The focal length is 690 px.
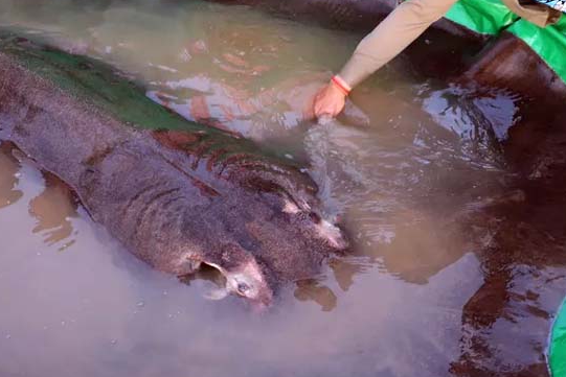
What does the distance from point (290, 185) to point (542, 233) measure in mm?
1297

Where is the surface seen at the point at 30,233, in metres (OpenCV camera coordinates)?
(-1.35, 0.24, 3.64)

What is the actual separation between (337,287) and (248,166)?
31.9 inches

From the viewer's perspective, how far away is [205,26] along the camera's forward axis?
4.87 metres

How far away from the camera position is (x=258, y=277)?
10.7ft

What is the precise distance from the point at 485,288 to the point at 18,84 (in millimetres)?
2848

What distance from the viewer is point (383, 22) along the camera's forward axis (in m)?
4.11

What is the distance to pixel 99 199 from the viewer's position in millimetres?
3649

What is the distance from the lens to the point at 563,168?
152 inches

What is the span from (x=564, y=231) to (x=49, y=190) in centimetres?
276

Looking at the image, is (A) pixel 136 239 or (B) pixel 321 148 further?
(B) pixel 321 148

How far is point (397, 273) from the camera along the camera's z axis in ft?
11.3

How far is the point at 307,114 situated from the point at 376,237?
3.55ft

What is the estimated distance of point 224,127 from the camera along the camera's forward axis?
166 inches

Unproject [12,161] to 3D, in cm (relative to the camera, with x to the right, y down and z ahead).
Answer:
(-158, -16, 397)

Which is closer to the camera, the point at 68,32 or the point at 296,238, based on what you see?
the point at 296,238

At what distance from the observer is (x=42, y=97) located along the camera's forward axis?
3.94m

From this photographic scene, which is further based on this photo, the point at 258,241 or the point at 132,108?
the point at 132,108

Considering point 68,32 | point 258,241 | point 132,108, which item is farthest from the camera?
point 68,32

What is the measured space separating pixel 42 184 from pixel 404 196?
2.03 metres

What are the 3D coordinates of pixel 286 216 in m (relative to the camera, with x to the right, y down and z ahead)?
(0.01, 0.14, 3.45)

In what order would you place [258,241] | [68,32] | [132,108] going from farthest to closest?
[68,32] → [132,108] → [258,241]

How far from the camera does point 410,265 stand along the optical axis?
11.4 ft
